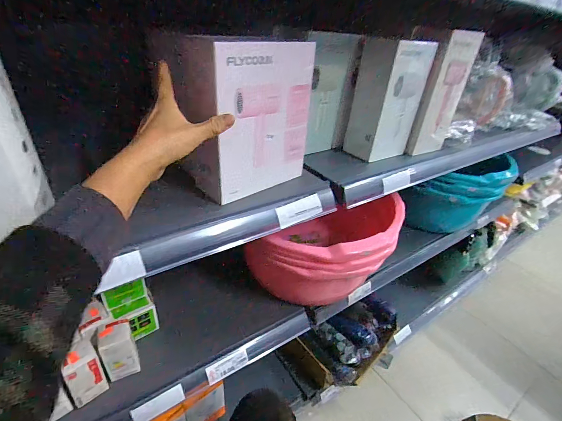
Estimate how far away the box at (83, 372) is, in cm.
53.8
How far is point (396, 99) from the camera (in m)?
0.606
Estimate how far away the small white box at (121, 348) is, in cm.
57.2
